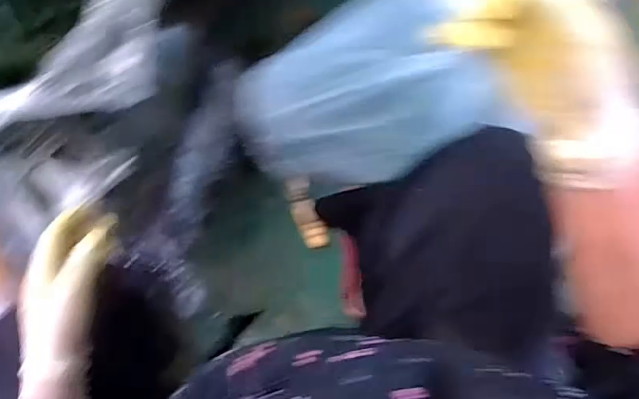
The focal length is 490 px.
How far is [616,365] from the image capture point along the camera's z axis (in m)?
0.261

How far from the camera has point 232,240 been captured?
0.848 meters

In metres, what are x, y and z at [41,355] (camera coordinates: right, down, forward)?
(-0.216, 0.117, 0.316)

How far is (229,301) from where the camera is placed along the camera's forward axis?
844 mm

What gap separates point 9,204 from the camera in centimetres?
57.2

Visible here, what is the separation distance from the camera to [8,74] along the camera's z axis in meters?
0.378

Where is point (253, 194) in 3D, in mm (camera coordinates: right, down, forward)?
(-116, -9, 850)

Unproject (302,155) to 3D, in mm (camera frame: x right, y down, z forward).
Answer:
(-18, -45, 500)

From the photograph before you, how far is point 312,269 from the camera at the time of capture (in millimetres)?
834

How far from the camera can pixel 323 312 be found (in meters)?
0.813

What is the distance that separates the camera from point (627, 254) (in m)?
0.247

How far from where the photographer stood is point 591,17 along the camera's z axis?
21.0 centimetres
